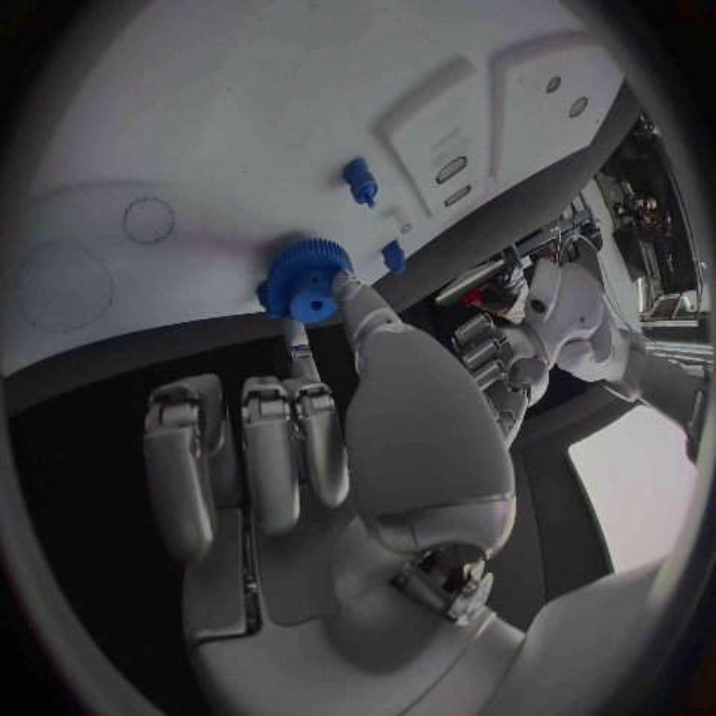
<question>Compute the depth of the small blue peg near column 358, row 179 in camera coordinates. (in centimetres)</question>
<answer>8.6 cm.</answer>
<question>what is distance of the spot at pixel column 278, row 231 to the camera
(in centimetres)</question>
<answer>10.6 cm.</answer>
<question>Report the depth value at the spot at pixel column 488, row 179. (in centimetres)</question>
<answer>12.4 cm.</answer>
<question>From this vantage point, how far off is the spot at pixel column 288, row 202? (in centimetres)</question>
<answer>9.0 cm.</answer>
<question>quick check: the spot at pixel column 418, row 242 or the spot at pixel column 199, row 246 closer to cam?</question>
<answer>The spot at pixel column 199, row 246.</answer>
